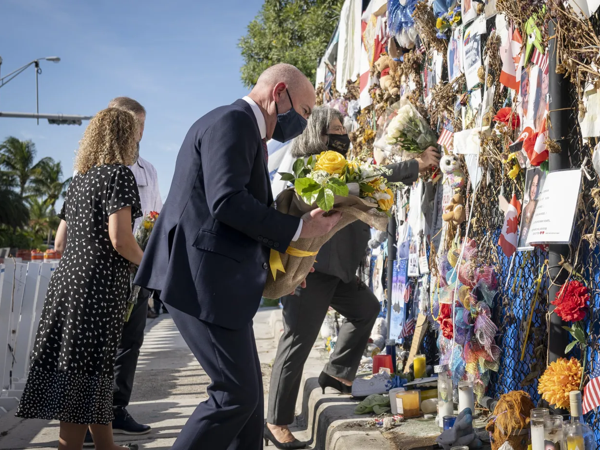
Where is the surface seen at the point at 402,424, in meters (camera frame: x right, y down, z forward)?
(0.64, 1.25, 3.72)

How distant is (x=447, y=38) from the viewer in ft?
14.8

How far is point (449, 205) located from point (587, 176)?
145 centimetres

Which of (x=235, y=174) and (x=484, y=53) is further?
(x=484, y=53)

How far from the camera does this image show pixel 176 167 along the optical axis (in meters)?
2.57

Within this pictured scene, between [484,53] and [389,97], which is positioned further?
[389,97]

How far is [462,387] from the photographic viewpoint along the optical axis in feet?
11.2

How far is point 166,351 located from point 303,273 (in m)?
7.04

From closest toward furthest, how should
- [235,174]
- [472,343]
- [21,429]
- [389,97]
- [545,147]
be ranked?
1. [235,174]
2. [545,147]
3. [472,343]
4. [21,429]
5. [389,97]

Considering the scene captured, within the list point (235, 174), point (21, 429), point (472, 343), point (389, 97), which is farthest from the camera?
point (389, 97)

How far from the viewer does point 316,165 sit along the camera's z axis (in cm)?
260

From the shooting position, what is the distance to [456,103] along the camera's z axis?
425 centimetres

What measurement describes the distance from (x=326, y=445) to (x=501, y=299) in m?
1.42

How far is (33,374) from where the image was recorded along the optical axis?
3.27 meters

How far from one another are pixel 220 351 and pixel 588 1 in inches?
86.9

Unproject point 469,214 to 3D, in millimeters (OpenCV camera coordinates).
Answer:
(1065, -67, 3715)

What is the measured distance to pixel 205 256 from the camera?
2374 millimetres

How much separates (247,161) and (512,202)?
1774 mm

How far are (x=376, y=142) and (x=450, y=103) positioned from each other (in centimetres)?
73

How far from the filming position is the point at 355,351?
437 cm

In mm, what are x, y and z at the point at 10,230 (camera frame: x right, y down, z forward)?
(-28845, 530, 59223)

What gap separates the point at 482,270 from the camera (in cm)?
362

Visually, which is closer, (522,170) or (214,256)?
(214,256)
